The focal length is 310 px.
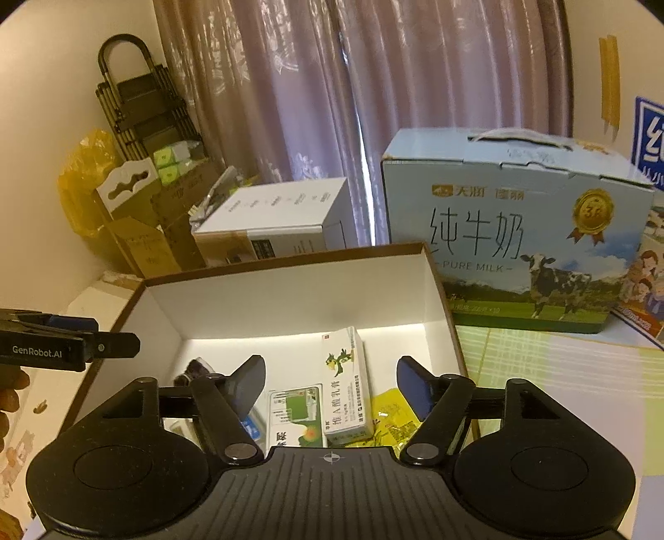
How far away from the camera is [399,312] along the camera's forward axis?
0.35 metres

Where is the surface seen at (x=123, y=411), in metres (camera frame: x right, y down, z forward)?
(-0.058, 0.034, 0.067)

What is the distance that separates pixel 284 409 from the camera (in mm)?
279

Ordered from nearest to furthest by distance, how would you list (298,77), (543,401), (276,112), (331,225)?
(543,401), (331,225), (298,77), (276,112)

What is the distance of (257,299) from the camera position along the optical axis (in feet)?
1.16

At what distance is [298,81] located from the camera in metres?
1.14

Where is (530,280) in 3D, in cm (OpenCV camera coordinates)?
(20.7, -0.8, 27.6)

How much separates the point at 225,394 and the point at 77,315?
5.026 ft

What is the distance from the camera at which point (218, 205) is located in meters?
0.98

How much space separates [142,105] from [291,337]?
1.67m

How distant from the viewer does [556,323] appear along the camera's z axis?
298 millimetres

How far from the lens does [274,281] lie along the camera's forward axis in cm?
33.5

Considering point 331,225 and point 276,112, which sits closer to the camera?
point 331,225

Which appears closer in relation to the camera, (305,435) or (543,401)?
(543,401)

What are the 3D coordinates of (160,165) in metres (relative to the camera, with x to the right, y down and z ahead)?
(-0.744, -0.534, 1.132)

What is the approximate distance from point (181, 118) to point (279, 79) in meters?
0.73

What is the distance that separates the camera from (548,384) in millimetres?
264

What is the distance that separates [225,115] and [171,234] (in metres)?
0.83

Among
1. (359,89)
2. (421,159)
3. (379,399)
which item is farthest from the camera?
(359,89)

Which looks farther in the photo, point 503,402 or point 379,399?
point 379,399

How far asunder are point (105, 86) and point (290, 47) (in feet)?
3.25

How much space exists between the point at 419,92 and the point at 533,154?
99.8 centimetres

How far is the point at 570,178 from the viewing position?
0.635ft
